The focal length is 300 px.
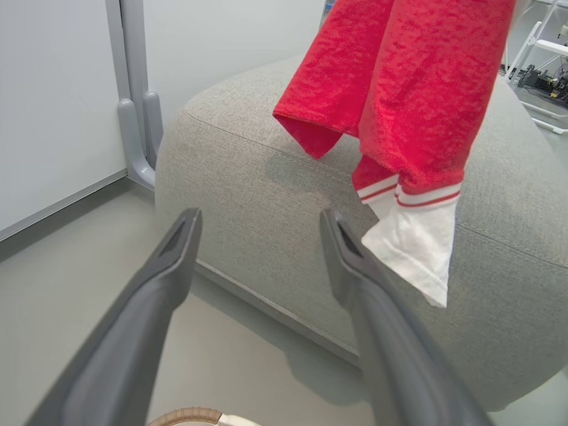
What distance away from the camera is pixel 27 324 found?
0.387m

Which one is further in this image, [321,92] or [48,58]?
[48,58]

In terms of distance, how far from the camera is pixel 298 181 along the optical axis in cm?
31.8

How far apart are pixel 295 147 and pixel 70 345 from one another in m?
0.405

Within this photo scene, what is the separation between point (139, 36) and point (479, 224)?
59.7 cm

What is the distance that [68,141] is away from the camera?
0.469m

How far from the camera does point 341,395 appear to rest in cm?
42.6

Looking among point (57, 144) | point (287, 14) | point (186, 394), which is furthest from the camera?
point (287, 14)

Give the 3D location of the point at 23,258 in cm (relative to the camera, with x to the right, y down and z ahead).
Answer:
(-44.2, 8.0, 45.9)

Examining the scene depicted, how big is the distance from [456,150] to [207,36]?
0.645 m

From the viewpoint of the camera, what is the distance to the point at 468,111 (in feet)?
0.693

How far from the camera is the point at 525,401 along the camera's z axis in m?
0.493

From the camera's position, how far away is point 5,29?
0.321 metres

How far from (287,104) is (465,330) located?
270mm

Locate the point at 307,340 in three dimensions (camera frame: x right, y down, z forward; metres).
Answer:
(0.036, 0.199, 0.479)

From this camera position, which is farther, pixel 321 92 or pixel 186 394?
pixel 186 394

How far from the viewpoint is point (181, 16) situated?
0.568m

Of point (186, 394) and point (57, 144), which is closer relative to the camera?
point (186, 394)

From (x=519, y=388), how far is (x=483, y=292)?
0.122m

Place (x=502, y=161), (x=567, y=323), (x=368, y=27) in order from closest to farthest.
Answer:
(x=368, y=27)
(x=567, y=323)
(x=502, y=161)

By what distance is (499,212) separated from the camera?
290mm

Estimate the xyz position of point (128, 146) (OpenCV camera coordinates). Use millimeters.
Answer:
(-316, -136, 576)

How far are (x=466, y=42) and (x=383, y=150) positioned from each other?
0.282 ft
